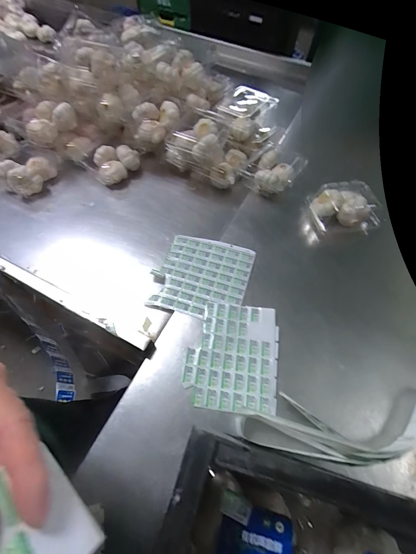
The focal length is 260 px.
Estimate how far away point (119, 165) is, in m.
0.584
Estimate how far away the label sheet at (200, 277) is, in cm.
49.0
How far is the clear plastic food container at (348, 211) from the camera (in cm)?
55.6
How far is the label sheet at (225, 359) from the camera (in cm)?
41.7
